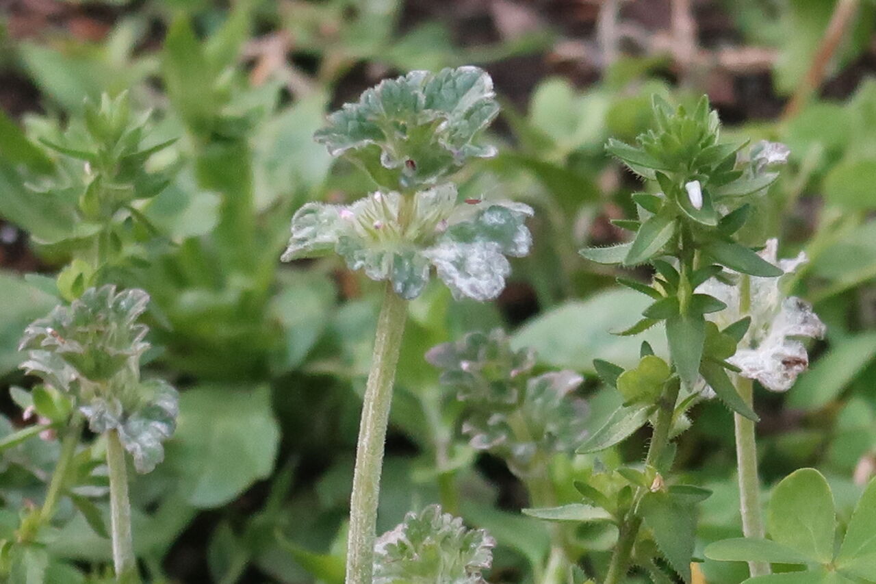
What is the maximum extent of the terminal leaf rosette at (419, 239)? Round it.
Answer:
1 inch
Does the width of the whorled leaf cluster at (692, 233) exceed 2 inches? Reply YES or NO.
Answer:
NO
